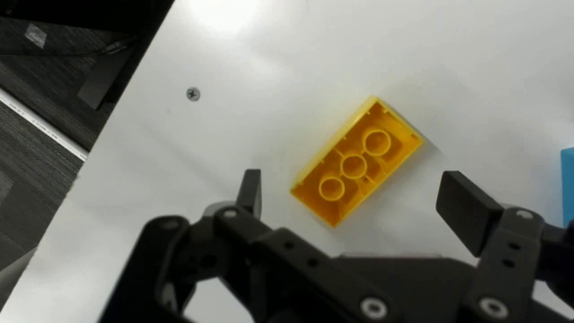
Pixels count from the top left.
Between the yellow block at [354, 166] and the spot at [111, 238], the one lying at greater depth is the spot at [111, 238].
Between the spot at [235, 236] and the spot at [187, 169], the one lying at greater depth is the spot at [187, 169].
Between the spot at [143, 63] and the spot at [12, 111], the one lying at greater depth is the spot at [12, 111].
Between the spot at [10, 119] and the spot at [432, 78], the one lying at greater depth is the spot at [10, 119].
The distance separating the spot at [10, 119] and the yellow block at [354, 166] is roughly 54.4 in.
